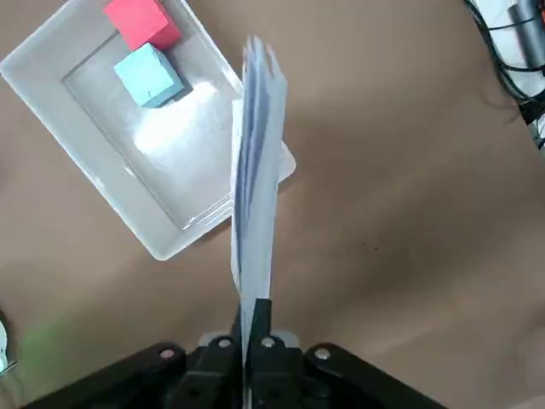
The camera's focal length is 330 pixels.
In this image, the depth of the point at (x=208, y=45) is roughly 48.8 centimeters.
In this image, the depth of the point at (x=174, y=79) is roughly 46.1 centimeters.
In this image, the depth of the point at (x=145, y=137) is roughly 52.3 centimeters.
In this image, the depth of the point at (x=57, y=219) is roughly 56.1 centimeters.
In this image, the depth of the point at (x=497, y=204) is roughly 54.1 centimeters.
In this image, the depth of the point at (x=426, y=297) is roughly 58.5 centimeters.
